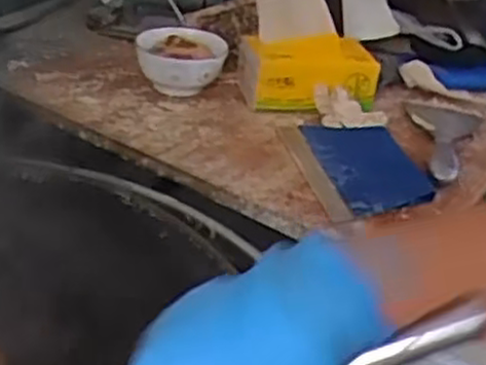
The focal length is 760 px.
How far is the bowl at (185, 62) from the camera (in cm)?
101.1
